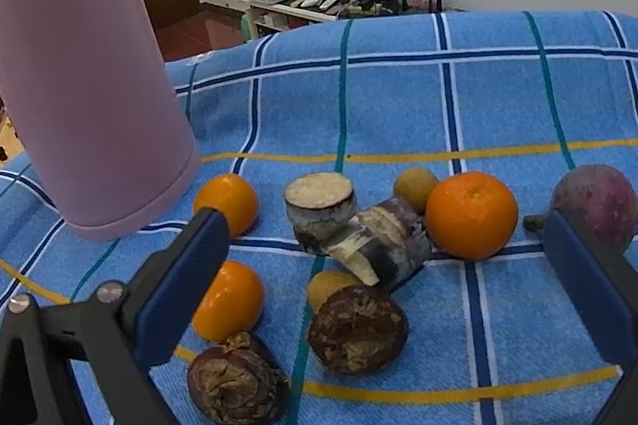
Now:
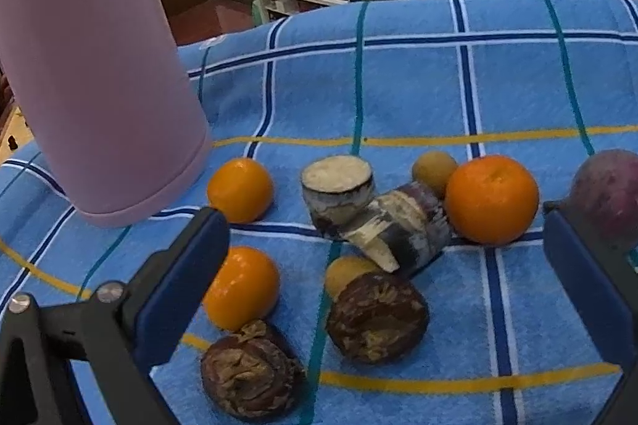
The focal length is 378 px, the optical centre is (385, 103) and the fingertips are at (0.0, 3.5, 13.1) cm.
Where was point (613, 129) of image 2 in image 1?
[593, 143]
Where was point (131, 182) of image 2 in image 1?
[121, 195]
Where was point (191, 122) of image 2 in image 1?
[179, 137]
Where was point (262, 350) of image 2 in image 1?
[246, 360]
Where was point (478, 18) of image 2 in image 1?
[460, 36]
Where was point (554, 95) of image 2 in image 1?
[535, 111]
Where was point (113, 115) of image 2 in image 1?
[103, 129]
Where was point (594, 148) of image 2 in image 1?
[575, 163]
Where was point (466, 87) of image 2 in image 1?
[448, 104]
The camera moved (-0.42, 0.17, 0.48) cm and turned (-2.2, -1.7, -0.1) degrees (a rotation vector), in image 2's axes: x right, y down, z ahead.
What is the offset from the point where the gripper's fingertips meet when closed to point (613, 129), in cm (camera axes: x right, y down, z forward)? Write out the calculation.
Match in image 1: (593, 143)
Lens distortion: too large to triangulate
Depth by eye ≈ 23.2 cm
Right of the camera ≈ 16.1 cm
Down from the camera ≈ 1.8 cm
From the fingertips = (right, down, depth) - fingertips = (16.1, 1.8, 23.2) - (0.0, 3.5, 13.1) = (16.1, -1.7, 10.1) cm
Would the fingertips close on that exact spot? no
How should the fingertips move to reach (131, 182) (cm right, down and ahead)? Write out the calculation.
Match in image 1: (121, 195)
Lens distortion: too large to triangulate
Depth by eye ≈ 20.4 cm
Right of the camera ≈ -16.7 cm
Down from the camera ≈ 5.2 cm
From the fingertips = (right, down, depth) - fingertips = (-16.7, 5.2, 20.4) - (0.0, 3.5, 13.1) = (-16.7, 1.7, 7.3) cm
Would the fingertips close on that exact spot? no
